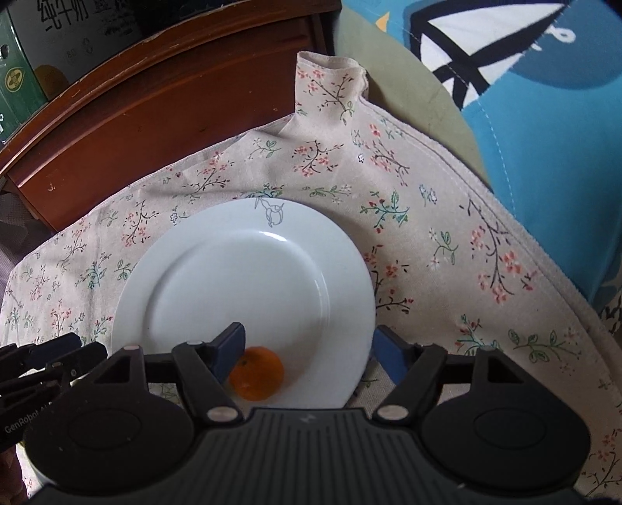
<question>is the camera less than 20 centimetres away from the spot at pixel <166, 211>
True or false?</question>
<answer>False.</answer>
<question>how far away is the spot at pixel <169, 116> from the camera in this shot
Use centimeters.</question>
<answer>26.3 centimetres.</answer>
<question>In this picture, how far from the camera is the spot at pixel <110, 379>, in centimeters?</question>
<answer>6.5 centimetres.</answer>
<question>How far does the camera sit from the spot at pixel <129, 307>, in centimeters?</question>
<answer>20.9 centimetres.</answer>
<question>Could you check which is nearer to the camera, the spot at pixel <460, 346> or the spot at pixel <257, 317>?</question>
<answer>The spot at pixel <460, 346>.</answer>
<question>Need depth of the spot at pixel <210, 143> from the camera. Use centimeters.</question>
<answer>30.7 centimetres.</answer>
